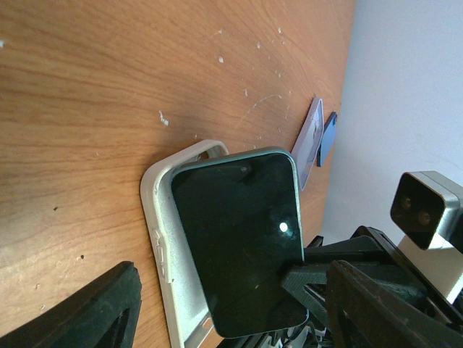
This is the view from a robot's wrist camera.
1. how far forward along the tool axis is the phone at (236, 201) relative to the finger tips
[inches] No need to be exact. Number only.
3
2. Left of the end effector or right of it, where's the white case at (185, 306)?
left
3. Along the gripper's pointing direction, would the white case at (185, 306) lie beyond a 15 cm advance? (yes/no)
No.
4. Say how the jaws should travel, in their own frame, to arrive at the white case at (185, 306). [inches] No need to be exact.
left: 1, then down: 4, then forward: 3
